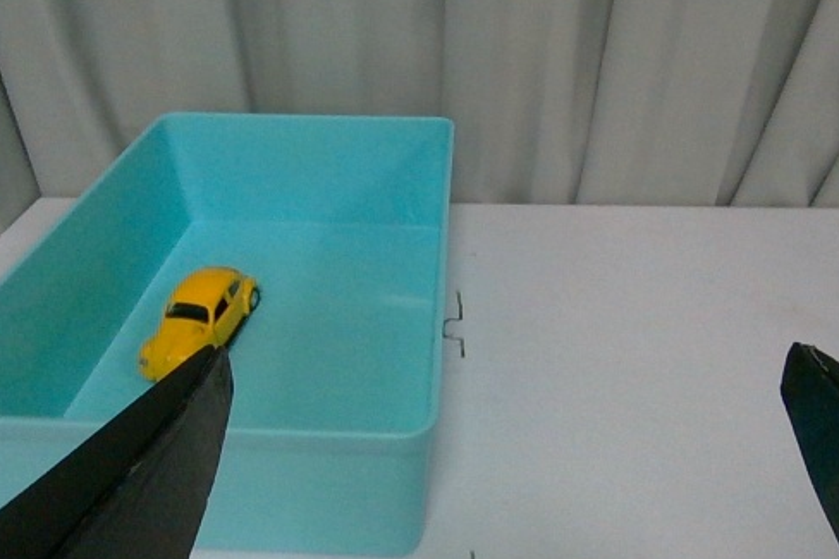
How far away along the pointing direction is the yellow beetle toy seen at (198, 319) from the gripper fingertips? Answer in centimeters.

25.0

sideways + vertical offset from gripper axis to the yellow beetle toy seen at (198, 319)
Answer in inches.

6.0 left and 7.8 down

